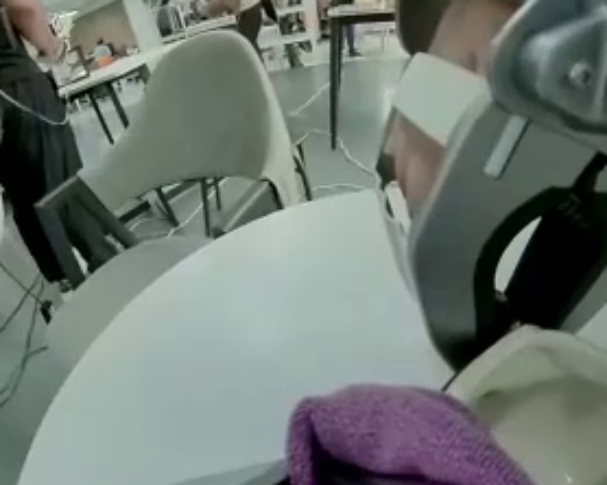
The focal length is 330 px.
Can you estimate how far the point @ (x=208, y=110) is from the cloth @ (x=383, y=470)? I'd say 657 mm.
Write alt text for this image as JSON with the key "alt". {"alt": "Tilted view of a round white table with a purple cloth, a pale chair behind it and people in the background"}
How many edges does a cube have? A cube has 12 edges.
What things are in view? White table, pale chair, purple cloth, cables, people, gripper parts
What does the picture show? A tilted close view over a round white table with purple fabric at the bottom, grey and black equipment on the right, and a chair and people in the room beyond.
